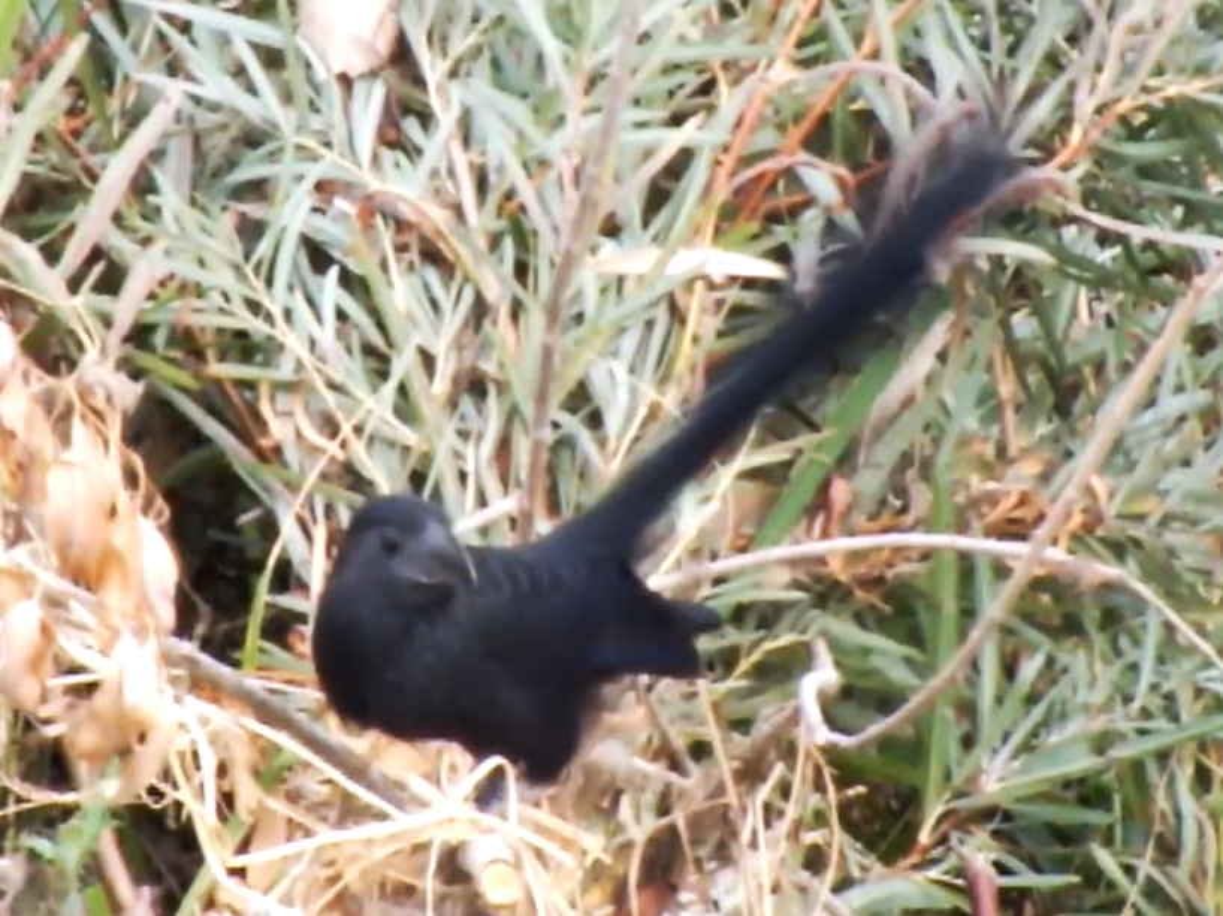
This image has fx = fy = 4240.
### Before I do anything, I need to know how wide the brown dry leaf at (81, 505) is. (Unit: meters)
0.02

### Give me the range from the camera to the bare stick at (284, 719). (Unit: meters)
1.41

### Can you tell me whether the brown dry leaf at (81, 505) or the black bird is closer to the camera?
brown dry leaf

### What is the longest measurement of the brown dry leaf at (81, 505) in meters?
0.05

